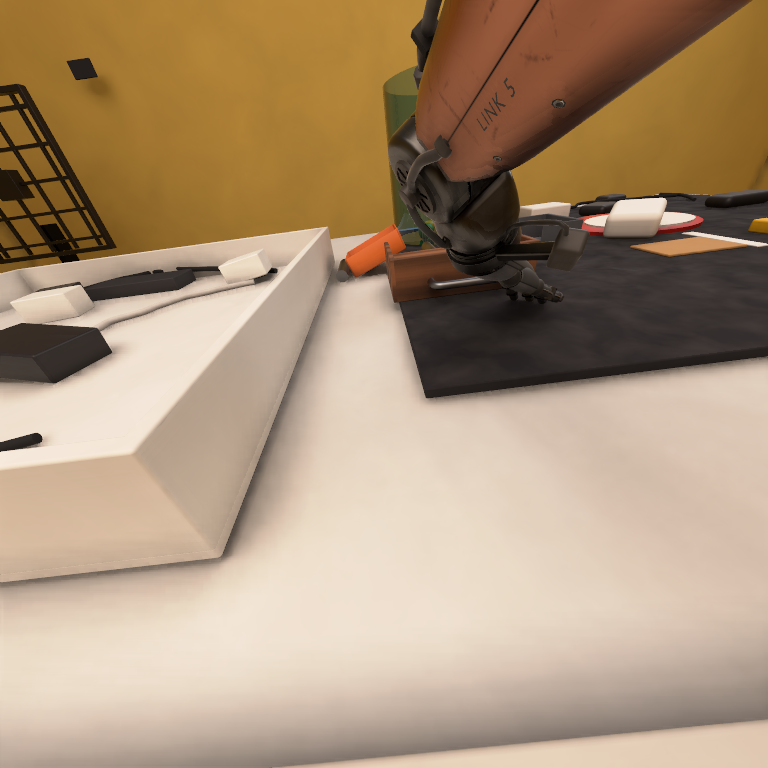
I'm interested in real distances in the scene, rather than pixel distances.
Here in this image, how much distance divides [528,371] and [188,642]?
29.8cm

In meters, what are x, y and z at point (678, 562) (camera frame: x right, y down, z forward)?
(0.148, 0.090, 0.150)

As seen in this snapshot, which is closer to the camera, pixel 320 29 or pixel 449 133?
pixel 449 133

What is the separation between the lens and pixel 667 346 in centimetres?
28.5

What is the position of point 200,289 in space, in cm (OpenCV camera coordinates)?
(-42.5, -21.9, 69.4)

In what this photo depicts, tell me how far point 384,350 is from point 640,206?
2.128 ft

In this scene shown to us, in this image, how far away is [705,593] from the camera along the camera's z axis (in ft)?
0.46

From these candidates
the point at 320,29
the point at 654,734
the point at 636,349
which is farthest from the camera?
the point at 320,29

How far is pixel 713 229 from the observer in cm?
61.7

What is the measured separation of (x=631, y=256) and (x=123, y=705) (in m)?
0.77

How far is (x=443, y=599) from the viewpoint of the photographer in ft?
0.49

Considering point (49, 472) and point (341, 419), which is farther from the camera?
point (341, 419)

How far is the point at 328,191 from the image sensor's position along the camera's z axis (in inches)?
67.21

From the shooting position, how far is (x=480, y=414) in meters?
0.26

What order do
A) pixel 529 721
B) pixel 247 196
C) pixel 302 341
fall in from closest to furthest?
pixel 529 721
pixel 302 341
pixel 247 196

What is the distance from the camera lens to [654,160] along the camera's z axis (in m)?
1.70

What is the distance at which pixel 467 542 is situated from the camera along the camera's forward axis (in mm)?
170

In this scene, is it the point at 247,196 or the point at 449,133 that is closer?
the point at 449,133

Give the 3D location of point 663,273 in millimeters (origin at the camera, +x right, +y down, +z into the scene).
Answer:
(414, -164, 444)

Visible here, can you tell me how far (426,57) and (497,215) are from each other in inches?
4.29

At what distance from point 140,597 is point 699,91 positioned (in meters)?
2.77

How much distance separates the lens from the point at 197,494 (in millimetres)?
159

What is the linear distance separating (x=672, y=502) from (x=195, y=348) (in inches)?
19.63
